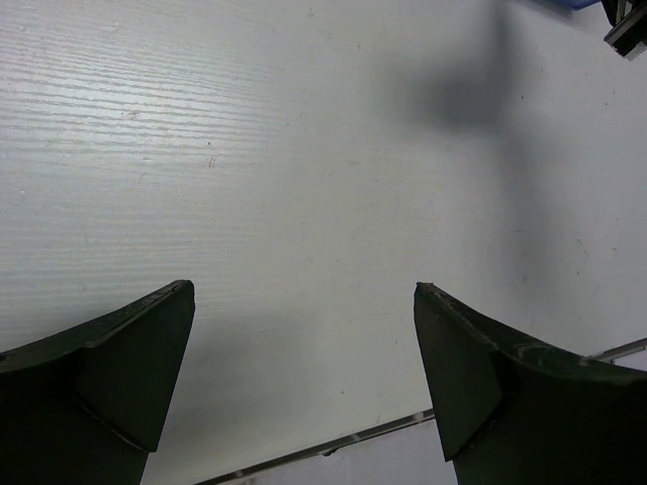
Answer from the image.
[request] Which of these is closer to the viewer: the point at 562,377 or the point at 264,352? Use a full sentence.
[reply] Of the two, the point at 562,377 and the point at 264,352, the one nearest the camera is the point at 562,377.
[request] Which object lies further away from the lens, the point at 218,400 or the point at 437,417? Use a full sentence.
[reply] Depth comparison of the point at 218,400 and the point at 437,417: the farther is the point at 218,400.
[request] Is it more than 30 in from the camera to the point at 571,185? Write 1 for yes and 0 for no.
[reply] 0
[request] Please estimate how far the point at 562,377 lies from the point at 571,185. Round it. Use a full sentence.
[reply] Measured point to point, the point at 562,377 and the point at 571,185 are 18 in apart.
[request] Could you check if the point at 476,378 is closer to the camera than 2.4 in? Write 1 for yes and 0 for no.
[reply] 0
